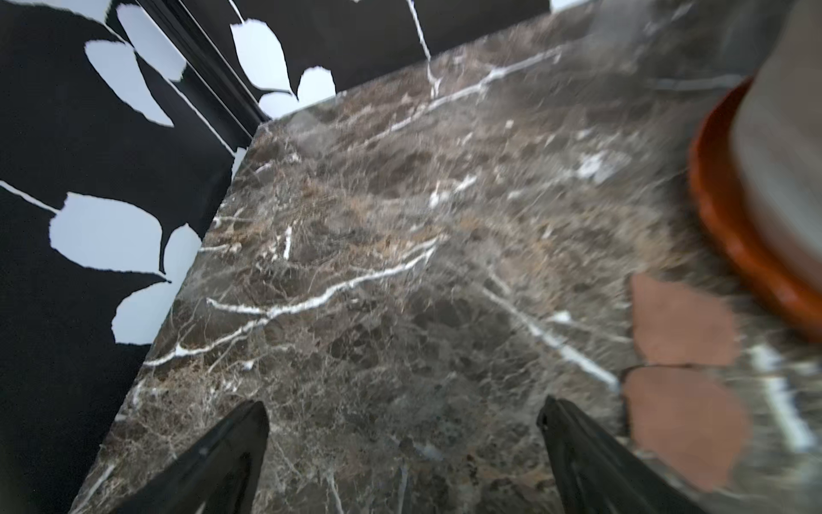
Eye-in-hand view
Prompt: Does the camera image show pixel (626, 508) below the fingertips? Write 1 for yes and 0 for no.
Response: 1.

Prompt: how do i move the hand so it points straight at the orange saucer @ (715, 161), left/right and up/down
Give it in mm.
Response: That's 172 mm right and 56 mm up.

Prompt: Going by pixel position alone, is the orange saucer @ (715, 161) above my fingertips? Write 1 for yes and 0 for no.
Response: 1.

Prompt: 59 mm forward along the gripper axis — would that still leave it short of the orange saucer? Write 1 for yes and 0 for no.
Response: 1

